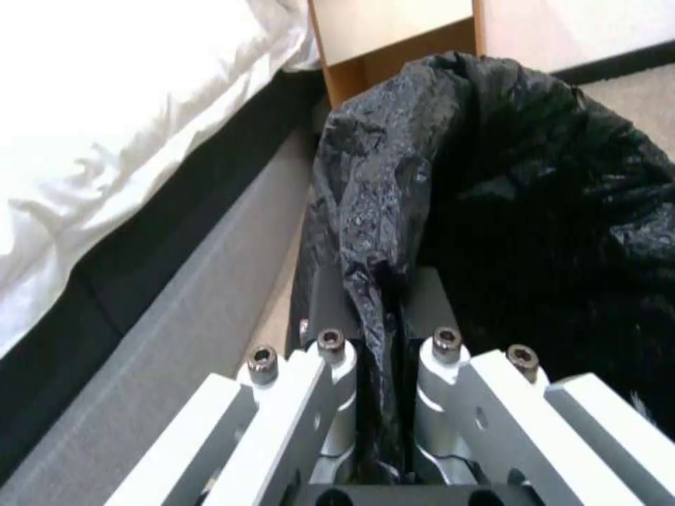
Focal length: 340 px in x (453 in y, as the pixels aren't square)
The point at (248, 256) — depth? Reply in plain English.
The camera depth at the point at (248, 256) is 0.716 metres.
The crinkly black bag seen at (492, 175) — depth? Reply in plain English.
The camera depth at the crinkly black bag seen at (492, 175) is 0.179 metres.
The point at (311, 126) — depth? Reply in plain English.
The camera depth at the point at (311, 126) is 1.092 metres.
The point at (200, 38) — depth? Reply in plain English.
The camera depth at the point at (200, 38) is 0.557 metres.
